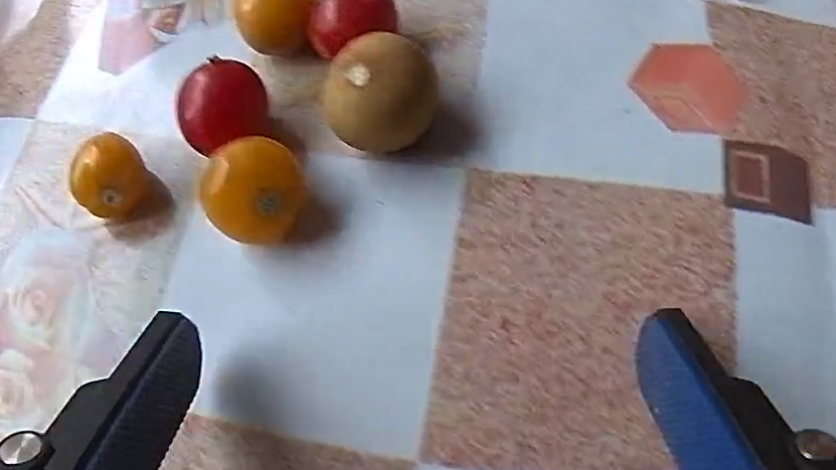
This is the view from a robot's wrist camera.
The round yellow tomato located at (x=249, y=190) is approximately 2.2 centimeters in width.
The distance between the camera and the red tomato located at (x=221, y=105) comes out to 13.6 centimeters.
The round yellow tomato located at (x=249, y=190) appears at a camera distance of 12.2 centimeters.
